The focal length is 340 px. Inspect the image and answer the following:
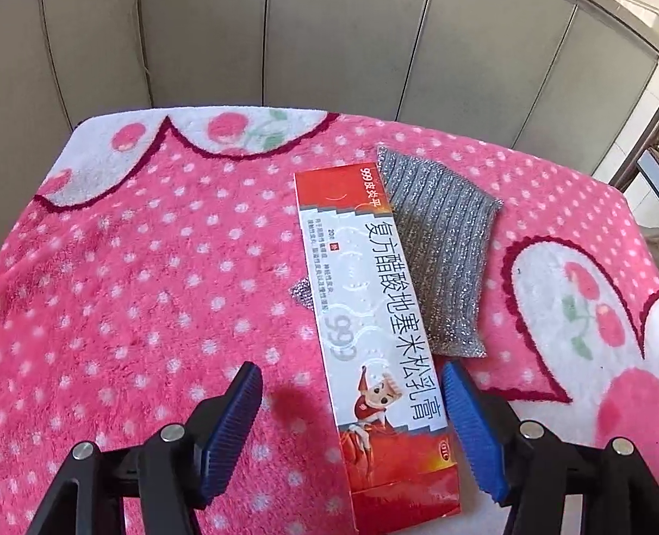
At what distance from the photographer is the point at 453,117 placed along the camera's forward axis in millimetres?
887

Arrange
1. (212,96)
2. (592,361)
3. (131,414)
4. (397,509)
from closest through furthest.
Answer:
1. (397,509)
2. (131,414)
3. (592,361)
4. (212,96)

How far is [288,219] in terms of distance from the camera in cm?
18.2

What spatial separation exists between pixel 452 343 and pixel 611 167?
1.231 meters

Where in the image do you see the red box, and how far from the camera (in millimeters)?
[381, 347], 116 millimeters

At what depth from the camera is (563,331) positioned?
0.517 ft

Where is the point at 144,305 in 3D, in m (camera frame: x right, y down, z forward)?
(-0.090, 0.017, 0.144)

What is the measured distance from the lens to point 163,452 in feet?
0.218

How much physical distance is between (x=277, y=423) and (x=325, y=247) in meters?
0.073

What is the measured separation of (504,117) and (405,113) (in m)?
0.314

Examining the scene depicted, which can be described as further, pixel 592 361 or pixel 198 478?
pixel 592 361

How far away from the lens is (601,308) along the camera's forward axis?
16.9 centimetres

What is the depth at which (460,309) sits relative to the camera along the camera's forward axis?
150 millimetres

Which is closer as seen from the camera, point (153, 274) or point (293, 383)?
point (293, 383)

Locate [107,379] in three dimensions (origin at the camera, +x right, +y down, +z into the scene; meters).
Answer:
(-0.101, 0.048, 0.120)

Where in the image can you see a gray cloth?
[444,249]

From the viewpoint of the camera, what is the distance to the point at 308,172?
0.155m

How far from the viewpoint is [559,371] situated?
0.143 metres

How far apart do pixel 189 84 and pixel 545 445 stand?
1.094 metres
